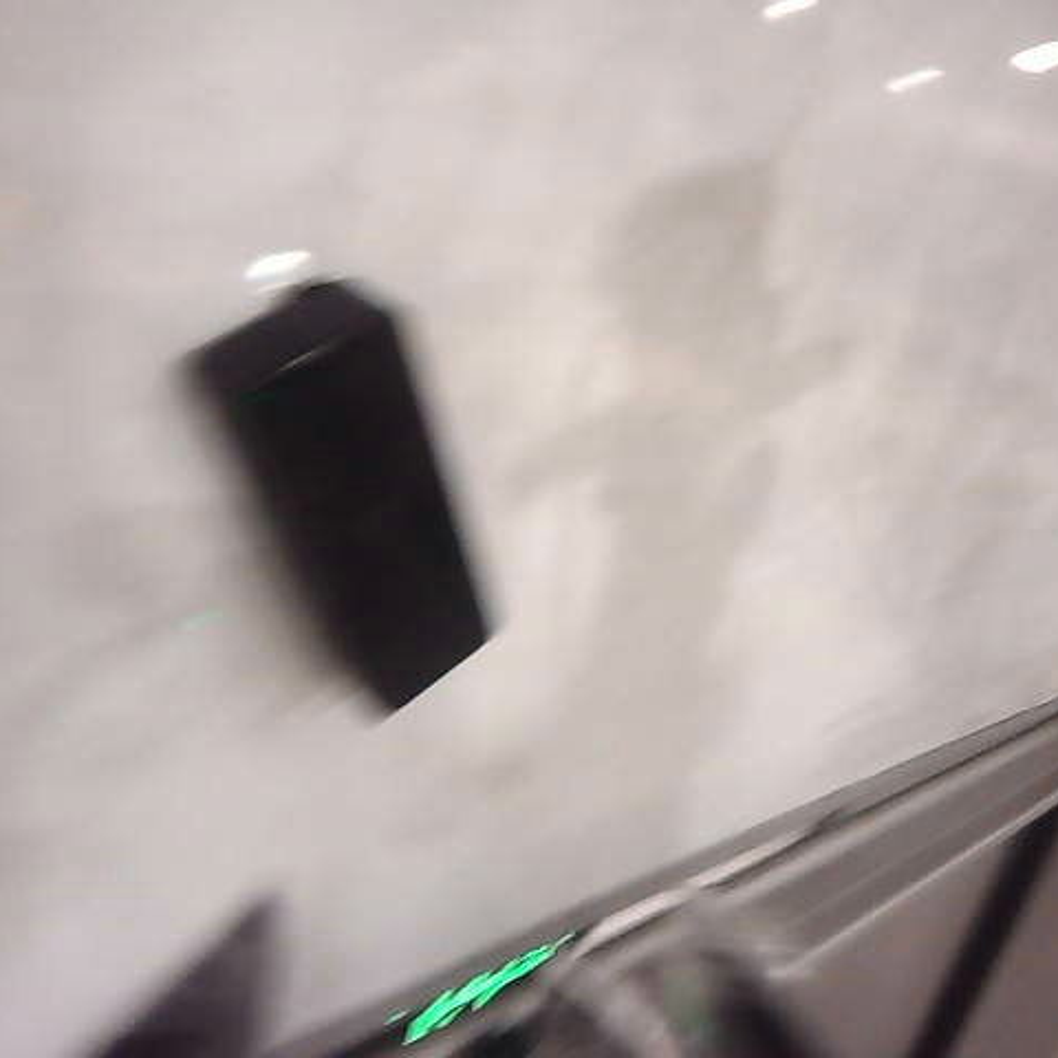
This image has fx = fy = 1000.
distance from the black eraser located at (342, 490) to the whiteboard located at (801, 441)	9.8 inches
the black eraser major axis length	4.7 inches
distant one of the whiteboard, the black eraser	the whiteboard
